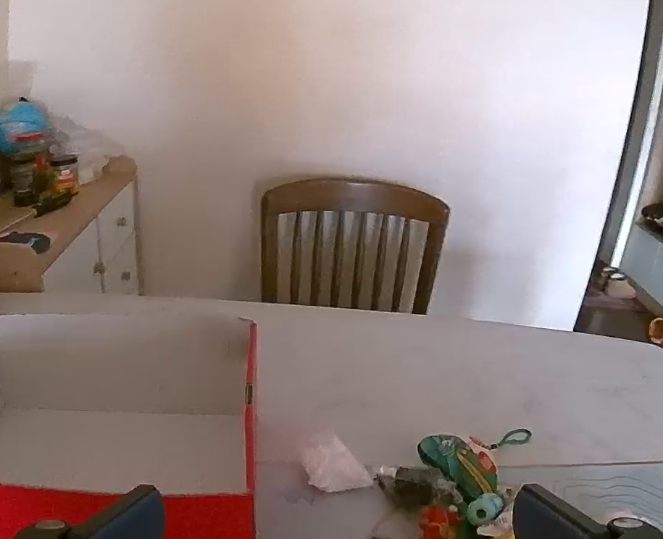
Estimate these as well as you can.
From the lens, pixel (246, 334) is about 48 centimeters away.
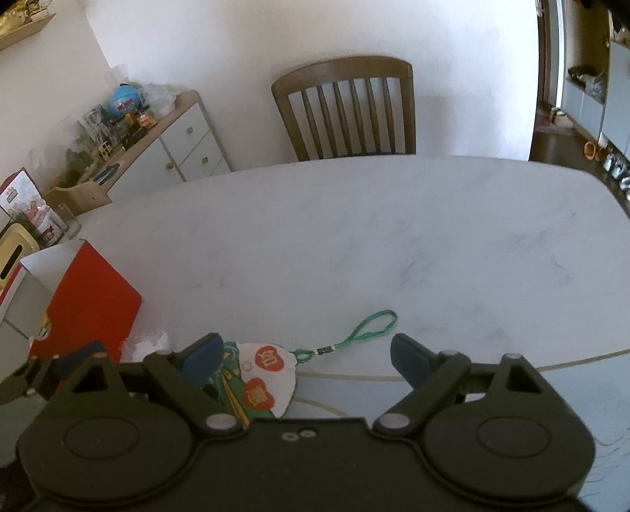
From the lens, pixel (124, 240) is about 42 centimeters away.
